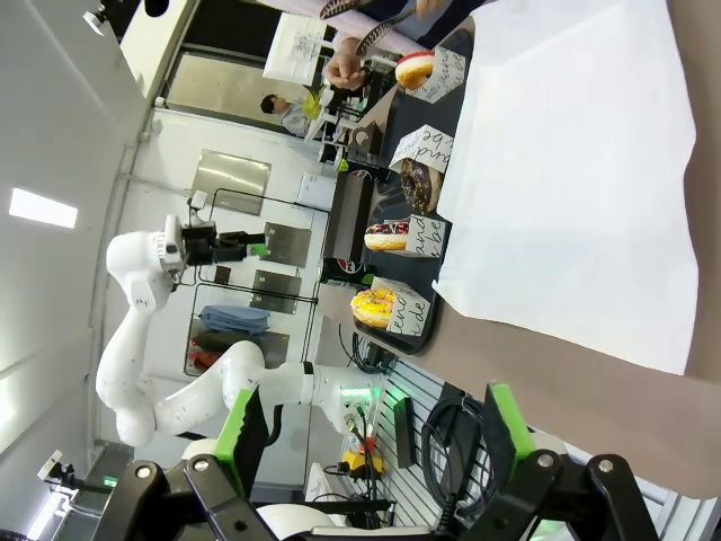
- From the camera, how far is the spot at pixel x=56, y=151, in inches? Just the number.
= 87.4
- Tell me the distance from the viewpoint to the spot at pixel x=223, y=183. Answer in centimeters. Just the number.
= 399.8
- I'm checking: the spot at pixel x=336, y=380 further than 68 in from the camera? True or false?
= False.
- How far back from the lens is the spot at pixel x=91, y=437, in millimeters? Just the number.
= 3390
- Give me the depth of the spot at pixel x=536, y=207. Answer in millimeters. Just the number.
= 363
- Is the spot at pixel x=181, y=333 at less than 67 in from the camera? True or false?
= False.
